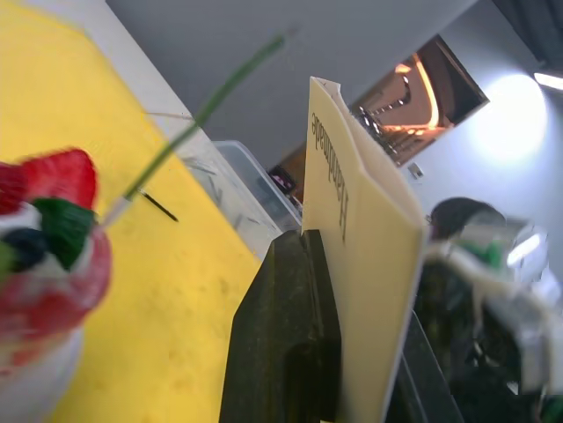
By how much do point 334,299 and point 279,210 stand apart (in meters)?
0.503

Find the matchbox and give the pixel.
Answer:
(361, 263)

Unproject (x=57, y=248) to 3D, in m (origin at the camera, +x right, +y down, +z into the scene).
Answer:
(-0.081, 0.013, 0.123)

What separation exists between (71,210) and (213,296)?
0.209 m

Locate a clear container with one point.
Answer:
(241, 174)

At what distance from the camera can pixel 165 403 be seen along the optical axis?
0.214 metres

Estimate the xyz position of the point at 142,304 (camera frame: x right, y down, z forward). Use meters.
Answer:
(-0.102, 0.066, 0.248)

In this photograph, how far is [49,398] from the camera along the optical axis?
0.155 meters

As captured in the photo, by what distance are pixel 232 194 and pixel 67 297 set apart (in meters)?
0.389

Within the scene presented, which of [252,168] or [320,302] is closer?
[320,302]

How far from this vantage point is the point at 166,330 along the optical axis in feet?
0.824

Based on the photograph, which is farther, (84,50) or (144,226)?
(84,50)

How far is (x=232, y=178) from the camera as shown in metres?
0.524

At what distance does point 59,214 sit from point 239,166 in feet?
1.398

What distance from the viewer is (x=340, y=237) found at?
0.061 metres

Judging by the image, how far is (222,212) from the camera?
0.446 metres

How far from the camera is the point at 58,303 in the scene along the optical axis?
12.5cm

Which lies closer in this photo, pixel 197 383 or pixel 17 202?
pixel 17 202

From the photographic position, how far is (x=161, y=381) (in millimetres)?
221
